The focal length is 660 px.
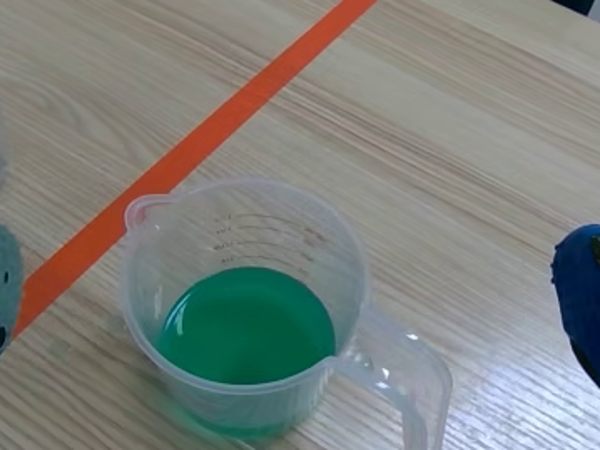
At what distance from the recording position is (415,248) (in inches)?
14.28

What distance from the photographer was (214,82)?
426 millimetres

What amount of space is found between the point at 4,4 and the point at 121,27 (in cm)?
8.2

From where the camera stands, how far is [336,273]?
0.917 feet

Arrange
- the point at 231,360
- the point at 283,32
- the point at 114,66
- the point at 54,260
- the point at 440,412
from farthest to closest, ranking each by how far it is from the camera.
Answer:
the point at 283,32
the point at 114,66
the point at 54,260
the point at 231,360
the point at 440,412

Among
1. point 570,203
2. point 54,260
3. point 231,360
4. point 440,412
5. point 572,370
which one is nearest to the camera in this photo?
point 440,412

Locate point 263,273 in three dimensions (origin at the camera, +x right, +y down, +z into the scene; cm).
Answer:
(-1.7, 2.3, 31.1)

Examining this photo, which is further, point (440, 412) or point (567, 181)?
point (567, 181)

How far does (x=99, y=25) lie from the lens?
0.451 m

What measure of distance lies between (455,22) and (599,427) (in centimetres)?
30.4

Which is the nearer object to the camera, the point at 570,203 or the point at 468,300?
the point at 468,300

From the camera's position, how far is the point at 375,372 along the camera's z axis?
0.252m

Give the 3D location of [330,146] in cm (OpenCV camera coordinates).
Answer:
(1.9, -4.8, 40.1)

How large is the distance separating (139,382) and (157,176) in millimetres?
121

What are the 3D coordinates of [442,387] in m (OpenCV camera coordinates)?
(0.059, 0.067, 0.267)

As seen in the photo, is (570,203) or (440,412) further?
(570,203)

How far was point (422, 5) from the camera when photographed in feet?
1.602

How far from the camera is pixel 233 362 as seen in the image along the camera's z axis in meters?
0.290

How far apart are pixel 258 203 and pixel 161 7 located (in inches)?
9.70

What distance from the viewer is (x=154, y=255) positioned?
0.906 ft

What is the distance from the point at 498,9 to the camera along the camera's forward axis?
0.492 meters

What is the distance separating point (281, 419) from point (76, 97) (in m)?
0.246

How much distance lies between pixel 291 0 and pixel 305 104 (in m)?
0.106
